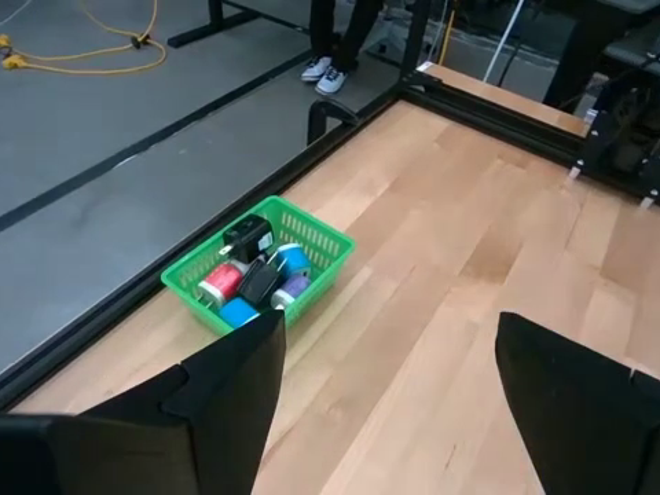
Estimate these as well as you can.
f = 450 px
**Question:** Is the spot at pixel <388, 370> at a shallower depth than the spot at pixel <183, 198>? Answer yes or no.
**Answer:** Yes.

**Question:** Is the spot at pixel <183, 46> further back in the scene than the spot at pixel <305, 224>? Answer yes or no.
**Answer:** Yes.

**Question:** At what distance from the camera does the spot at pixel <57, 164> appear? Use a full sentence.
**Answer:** The camera depth at the spot at pixel <57, 164> is 1.89 meters.

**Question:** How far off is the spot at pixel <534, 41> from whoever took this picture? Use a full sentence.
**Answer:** From where the picture was taken, the spot at pixel <534, 41> is about 3.06 meters away.

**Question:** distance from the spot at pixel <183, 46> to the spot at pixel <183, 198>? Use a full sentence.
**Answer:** Taking depth into account, the spot at pixel <183, 46> and the spot at pixel <183, 198> are 1.38 meters apart.

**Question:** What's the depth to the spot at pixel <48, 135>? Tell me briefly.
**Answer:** The spot at pixel <48, 135> sits 2.01 meters from the camera.

